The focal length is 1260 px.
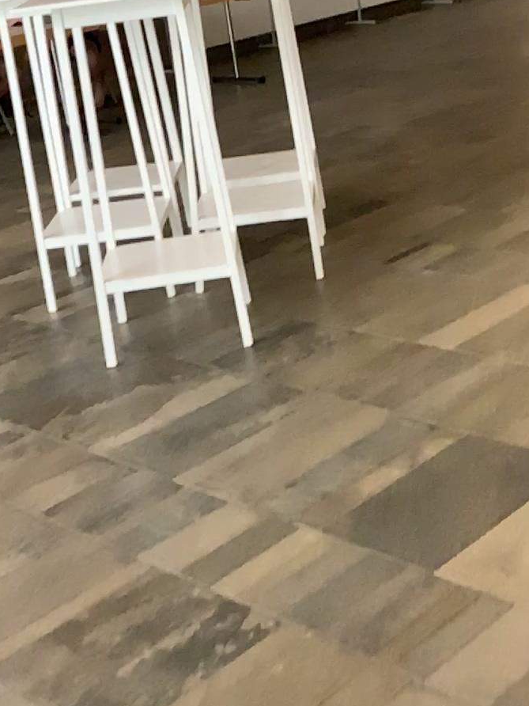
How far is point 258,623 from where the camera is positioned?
269 centimetres

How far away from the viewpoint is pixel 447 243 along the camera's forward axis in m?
4.90

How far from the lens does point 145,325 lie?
4539 millimetres

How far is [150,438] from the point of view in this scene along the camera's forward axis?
3.66m

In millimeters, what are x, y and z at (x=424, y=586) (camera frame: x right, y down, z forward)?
(342, 502, 2713)

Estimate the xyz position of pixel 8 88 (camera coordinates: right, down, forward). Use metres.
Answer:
(-0.92, -0.96, 4.62)

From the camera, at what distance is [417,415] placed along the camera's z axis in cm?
354

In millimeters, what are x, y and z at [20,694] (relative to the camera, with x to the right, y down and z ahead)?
(-483, 677, 2573)

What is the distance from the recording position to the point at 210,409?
149 inches

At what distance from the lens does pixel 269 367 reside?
4.02 metres

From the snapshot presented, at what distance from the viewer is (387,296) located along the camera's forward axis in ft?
14.6

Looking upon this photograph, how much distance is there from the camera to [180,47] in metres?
4.03
